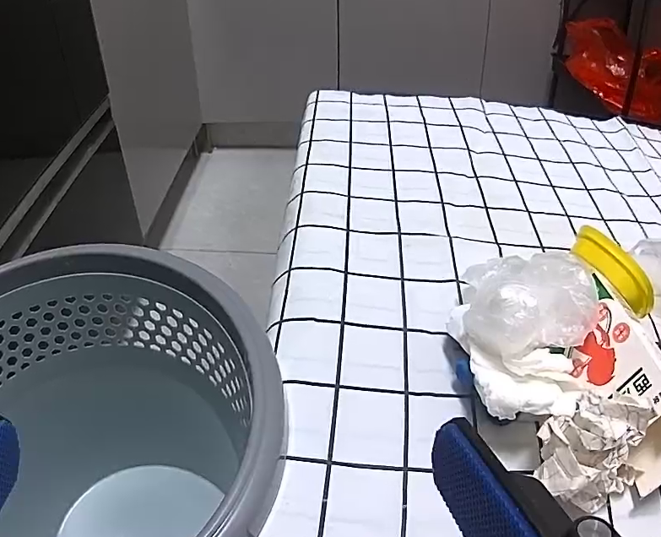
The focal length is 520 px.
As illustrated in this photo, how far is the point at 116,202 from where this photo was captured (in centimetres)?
77.2

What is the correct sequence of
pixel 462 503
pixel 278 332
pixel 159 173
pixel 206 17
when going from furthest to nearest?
pixel 206 17 > pixel 159 173 > pixel 278 332 > pixel 462 503

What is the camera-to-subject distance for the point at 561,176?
471mm

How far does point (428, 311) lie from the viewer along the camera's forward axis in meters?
0.331

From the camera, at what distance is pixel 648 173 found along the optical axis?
488mm

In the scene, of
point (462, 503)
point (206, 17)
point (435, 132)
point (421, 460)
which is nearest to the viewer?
point (462, 503)

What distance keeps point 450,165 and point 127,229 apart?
22.55 inches

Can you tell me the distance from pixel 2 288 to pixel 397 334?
27.1 centimetres

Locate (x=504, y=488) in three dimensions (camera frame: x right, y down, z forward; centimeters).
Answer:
(3.4, 4.0, 8.7)

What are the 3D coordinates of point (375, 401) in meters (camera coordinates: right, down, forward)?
(0.026, 0.072, 0.277)

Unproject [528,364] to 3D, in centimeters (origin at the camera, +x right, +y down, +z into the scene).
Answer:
(10.5, 4.8, 25.3)

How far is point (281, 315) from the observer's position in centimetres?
32.3

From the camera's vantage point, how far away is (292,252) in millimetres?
368

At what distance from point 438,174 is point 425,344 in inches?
7.90

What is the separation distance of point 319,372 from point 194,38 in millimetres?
1082

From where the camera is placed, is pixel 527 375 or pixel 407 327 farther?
pixel 407 327

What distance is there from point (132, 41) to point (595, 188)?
738mm

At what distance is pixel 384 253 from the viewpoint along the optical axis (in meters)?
0.371

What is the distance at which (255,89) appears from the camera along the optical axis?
1.222 metres

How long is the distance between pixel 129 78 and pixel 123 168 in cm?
15.7

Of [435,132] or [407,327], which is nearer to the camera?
[407,327]

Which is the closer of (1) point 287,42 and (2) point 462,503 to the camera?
(2) point 462,503

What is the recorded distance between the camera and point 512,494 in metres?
0.084
